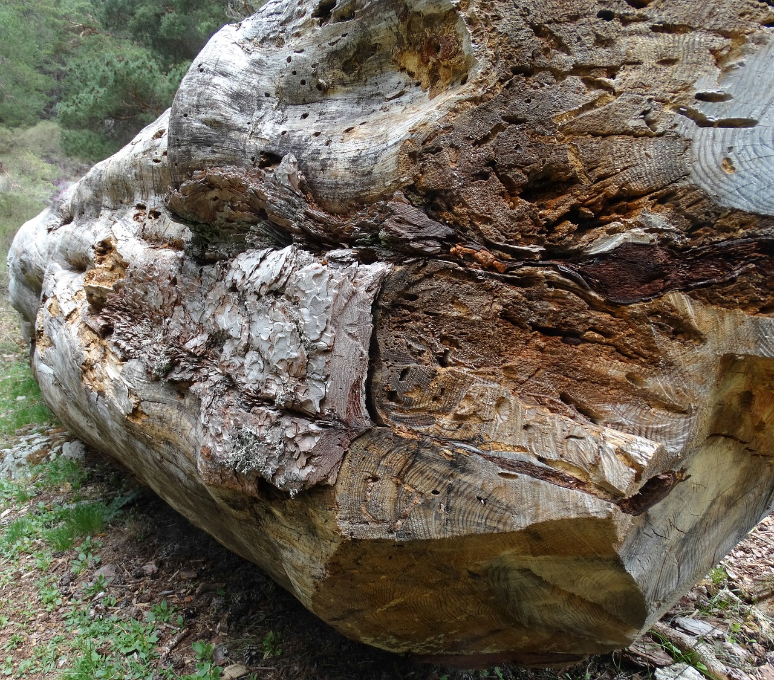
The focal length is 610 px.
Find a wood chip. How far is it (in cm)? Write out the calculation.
Pixel: (648, 654)
Opposite edges: (626, 648), (672, 661)
Apparent span = sqrt((672 - 626)**2 + (661 - 648)**2) = 48 px
Physical span ~ 8.0 cm
Depth = focal length * physical span / apparent span = 610 * 8.0 / 48 = 101.7 cm
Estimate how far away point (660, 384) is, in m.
0.66
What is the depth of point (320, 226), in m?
0.85
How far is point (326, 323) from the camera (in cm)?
75.3
